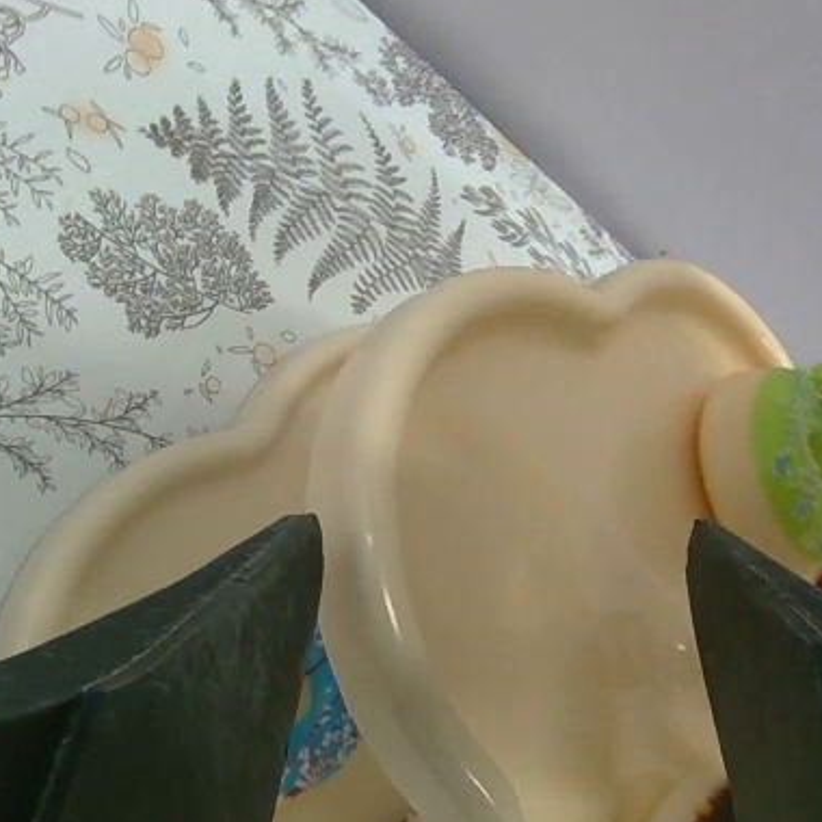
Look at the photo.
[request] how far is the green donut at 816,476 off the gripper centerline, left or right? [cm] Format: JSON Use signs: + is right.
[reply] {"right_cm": 8.5}
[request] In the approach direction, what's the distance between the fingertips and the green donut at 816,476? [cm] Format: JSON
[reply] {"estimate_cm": 6.1}
